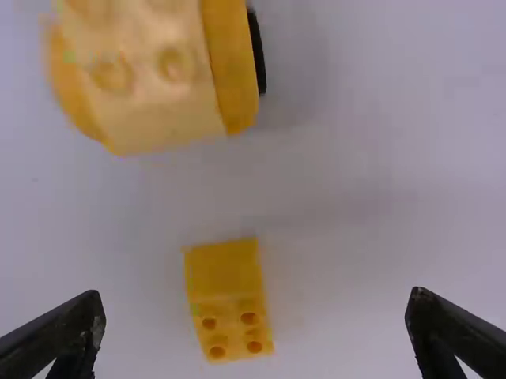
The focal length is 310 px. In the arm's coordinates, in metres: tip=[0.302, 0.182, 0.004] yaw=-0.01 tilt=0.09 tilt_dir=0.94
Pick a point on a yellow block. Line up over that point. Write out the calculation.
Yellow block: pixel (229, 300)
Going straight down, the gripper lands at: (250, 236)
Error right in the image ≈ -0.010 m
Error up in the image ≈ -0.016 m
Image right, in the arm's axes = (cos(yaw), sin(yaw)) = (cos(-0.01), sin(-0.01)) = (1.000, -0.010)
Image up, in the arm's axes = (-sin(yaw), cos(yaw)) = (0.010, 1.000)
Move = error right × image right + error up × image up = -0.010 × (1.000, -0.010) + (-0.016) × (0.010, 1.000) = (-0.010, -0.016) m
Target = tip + move = (0.302, 0.182) + (-0.010, -0.016) = (0.292, 0.166) m
Length of the move = √((-0.010)² + (-0.016)²) = 0.019 m
Lined up before the move (within 0.02 m)? 0.019 < 0.02, so yes
